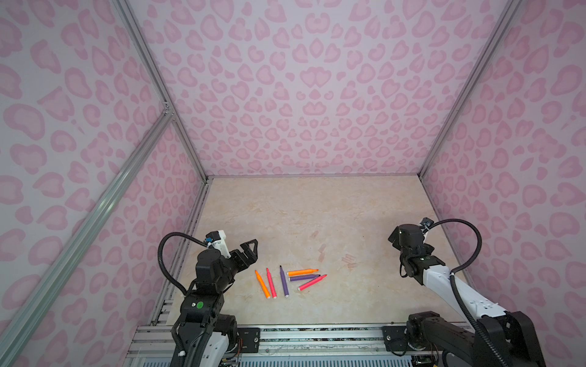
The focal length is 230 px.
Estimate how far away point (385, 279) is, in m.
0.880
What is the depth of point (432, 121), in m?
1.028
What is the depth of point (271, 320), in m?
0.799
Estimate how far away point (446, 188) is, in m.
1.083
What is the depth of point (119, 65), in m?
0.711
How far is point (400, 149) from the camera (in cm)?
114.6
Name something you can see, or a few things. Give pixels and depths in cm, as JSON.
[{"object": "diagonal aluminium frame bar", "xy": [81, 240], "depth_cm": 54.8}]
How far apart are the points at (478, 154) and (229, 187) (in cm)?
110.8
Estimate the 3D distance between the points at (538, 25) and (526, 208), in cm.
52.6
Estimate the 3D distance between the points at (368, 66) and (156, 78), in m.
0.791
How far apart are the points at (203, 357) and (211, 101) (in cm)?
88.6
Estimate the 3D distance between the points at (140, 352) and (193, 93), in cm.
93.7
